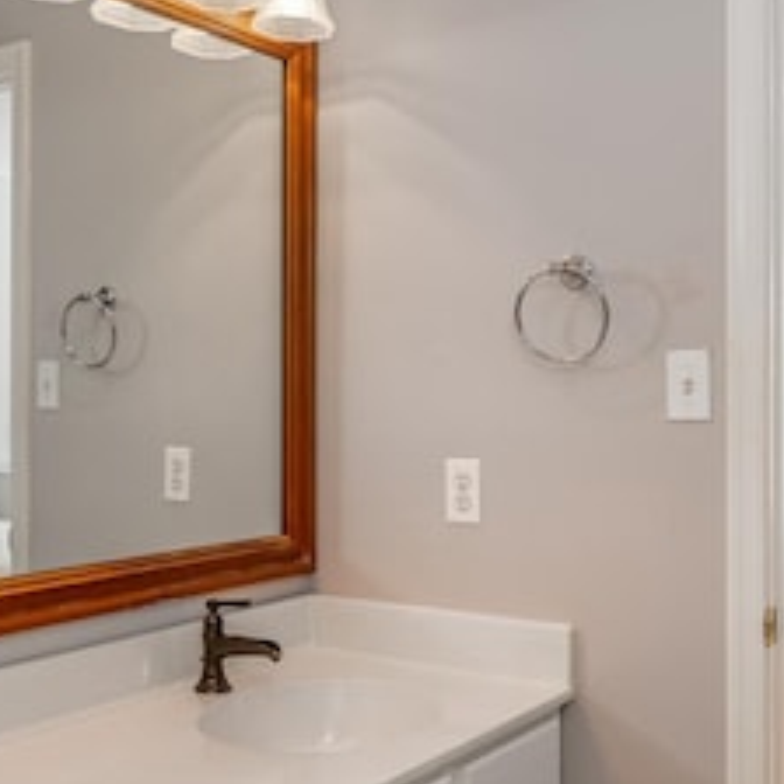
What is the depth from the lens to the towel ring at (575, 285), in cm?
201.2
